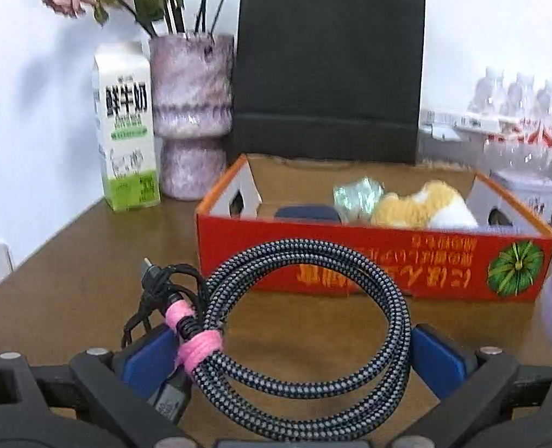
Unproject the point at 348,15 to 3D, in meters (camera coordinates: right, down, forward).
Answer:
(0.094, -0.280, 0.484)

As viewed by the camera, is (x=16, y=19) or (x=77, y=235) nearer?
(x=77, y=235)

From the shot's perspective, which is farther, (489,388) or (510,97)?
(510,97)

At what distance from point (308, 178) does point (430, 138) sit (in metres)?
0.186

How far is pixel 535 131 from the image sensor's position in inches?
22.42

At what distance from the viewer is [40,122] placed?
2.229 feet

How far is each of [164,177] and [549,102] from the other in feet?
2.168

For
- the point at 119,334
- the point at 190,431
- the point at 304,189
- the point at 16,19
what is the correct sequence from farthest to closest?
the point at 16,19
the point at 304,189
the point at 119,334
the point at 190,431

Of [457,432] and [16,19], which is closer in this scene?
[457,432]

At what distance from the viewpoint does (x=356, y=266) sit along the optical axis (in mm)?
166

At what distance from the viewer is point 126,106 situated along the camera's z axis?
505mm

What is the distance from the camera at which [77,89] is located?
65.3 cm

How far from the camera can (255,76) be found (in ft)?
1.724

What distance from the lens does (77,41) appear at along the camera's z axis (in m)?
0.619

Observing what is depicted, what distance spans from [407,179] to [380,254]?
0.235 metres

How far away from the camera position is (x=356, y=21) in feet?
1.594

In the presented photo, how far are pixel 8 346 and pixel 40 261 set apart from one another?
15.6 cm

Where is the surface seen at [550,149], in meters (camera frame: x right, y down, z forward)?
(0.470, -0.132, 0.575)

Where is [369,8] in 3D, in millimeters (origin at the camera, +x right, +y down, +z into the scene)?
(122, -288, 476)

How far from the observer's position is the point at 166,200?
58.5 centimetres

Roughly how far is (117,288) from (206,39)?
1.120ft

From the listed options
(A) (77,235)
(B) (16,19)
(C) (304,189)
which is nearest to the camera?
(A) (77,235)

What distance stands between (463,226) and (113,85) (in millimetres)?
454
